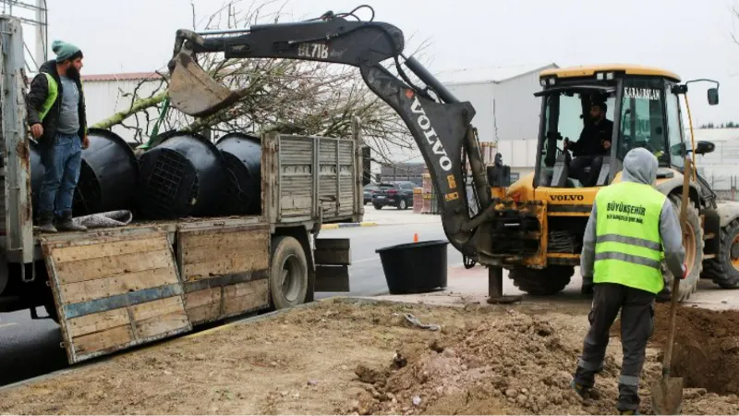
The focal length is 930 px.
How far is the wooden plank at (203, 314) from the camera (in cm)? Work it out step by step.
Endpoints: (186, 311), (219, 309)
Physical size ≈ 33.1 cm
Size in pixels = √((219 - 186)² + (311 - 309)²) = 33 px
Depth = focal length × physical size / size in pixels = 930 × 33.1 / 33 = 932.8 cm
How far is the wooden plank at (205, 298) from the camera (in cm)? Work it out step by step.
Endpoints: (185, 300), (220, 296)
Physical size ≈ 35.7 cm
Size in pixels = √((220 - 185)² + (300 - 296)²) = 35 px
Depth = focal length × physical size / size in pixels = 930 × 35.7 / 35 = 948.6 cm
